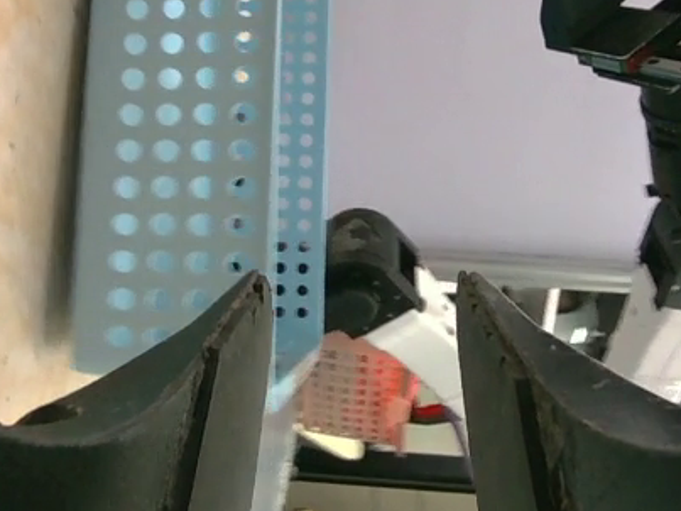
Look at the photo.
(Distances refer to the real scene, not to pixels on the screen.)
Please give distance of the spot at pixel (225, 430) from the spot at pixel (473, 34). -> 25.8 inches
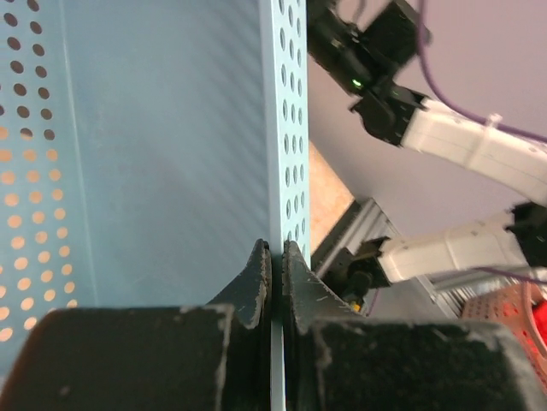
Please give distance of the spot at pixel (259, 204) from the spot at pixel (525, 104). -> 25.6 inches
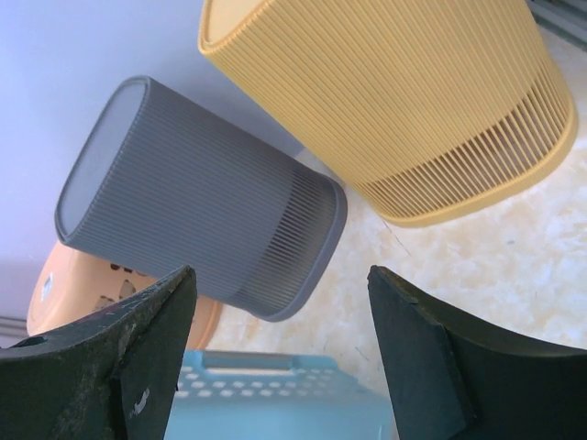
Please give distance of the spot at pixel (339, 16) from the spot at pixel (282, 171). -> 9.4 inches
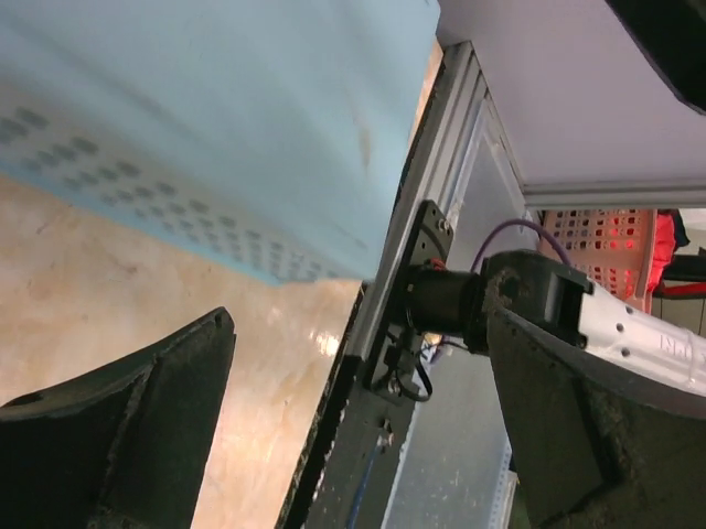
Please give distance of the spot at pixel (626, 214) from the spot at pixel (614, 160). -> 6.8 inches
